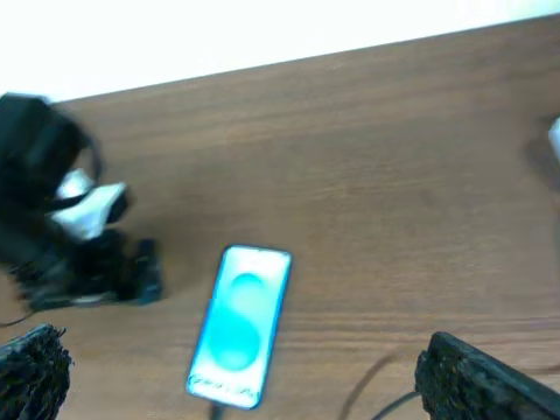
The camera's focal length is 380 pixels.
> How far is the spot at (443, 274) from me, looking through this camera? Give it in inches. Tell me briefly.
The spot at (443, 274) sits 15.5 in from the camera.
> How far is the phone at (244, 343) from me, looking through this camera? Give it in inches. Tell me briefly.
The phone at (244, 343) sits 14.9 in from the camera.
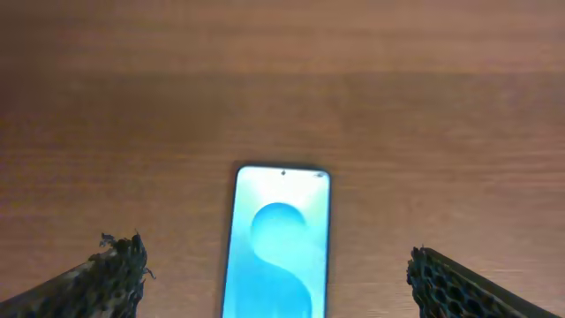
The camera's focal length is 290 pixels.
> How far is the phone at (278, 238) from me, looking through this camera? Give it in inches. Tell me briefly.
The phone at (278, 238) sits 8.9 in from the camera.
> How far is the spot at (474, 177) from me, looking through this camera? Give it in inches. Tell me briefly.
The spot at (474, 177) sits 9.5 in from the camera.
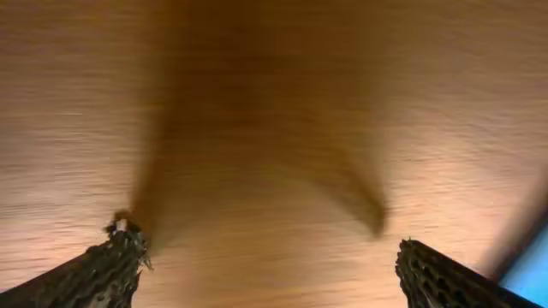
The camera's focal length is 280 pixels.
> How far is the phone at (533, 274) from me, looking through this camera? Give it in inches. Tell me briefly.
The phone at (533, 274) sits 4.6 in from the camera.
> How far is the spot at (127, 135) from me, looking through this camera? Give it in inches. Tell me briefly.
The spot at (127, 135) sits 3.3 in from the camera.
